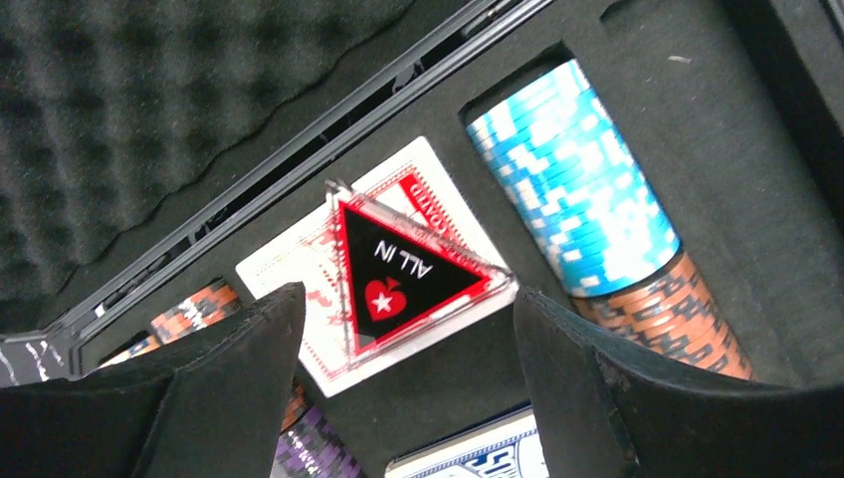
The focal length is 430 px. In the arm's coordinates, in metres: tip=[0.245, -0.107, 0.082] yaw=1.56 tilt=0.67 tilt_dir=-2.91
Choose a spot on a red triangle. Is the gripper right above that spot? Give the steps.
Red triangle: pixel (413, 269)
Spot straight below the gripper: (407, 294)
Offset right in the picture ≈ 0.002 m
Offset up in the picture ≈ 0.009 m
Picture right, in the arm's axes = (cos(yaw), sin(yaw)) = (cos(1.56), sin(1.56)) = (0.011, 1.000)
Picture up, in the arm's axes = (-sin(yaw), cos(yaw)) = (-1.000, 0.011)
Move = offset right × picture right + offset up × picture up = 0.002 × (0.011, 1.000) + 0.009 × (-1.000, 0.011) = (-0.009, 0.002) m
Target = tip + move = (0.245, -0.107) + (-0.009, 0.002) = (0.236, -0.105) m
Distance to move = √((-0.009)² + 0.002²) = 0.009 m
Lined up (within 0.02 m)? 0.009 < 0.02, so yes
